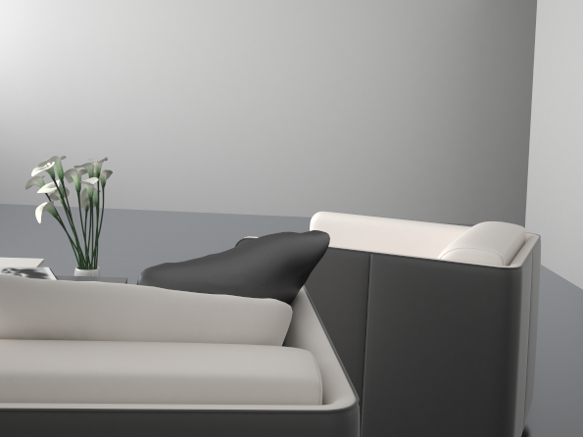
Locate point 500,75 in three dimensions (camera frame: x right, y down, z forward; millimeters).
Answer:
(1918, -1296, 7771)

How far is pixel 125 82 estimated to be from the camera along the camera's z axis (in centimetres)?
760

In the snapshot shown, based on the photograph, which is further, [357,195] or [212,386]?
[357,195]

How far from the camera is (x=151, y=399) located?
1.40 meters

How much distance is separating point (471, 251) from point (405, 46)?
5.33m

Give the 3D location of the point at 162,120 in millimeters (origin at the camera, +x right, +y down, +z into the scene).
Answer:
(-1148, -872, 7667)

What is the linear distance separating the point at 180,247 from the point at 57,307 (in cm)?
465

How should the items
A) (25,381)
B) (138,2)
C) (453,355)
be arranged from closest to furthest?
(25,381) < (453,355) < (138,2)

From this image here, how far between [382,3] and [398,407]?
552 centimetres

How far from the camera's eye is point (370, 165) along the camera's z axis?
25.7 ft

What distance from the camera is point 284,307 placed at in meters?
1.58

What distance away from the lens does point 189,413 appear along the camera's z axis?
53.4 inches

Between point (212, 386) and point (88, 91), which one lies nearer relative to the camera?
point (212, 386)

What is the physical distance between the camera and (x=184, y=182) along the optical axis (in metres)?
7.76

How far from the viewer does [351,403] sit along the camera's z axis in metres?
1.41

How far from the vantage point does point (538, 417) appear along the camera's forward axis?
3272 mm

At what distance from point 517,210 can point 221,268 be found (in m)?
6.55

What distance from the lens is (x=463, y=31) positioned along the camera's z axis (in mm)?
7691

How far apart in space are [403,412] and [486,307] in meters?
0.42

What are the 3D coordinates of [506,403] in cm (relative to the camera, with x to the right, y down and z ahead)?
(63, 53, 261)

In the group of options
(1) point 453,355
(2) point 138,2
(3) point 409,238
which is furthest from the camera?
(2) point 138,2

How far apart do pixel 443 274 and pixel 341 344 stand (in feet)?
1.29
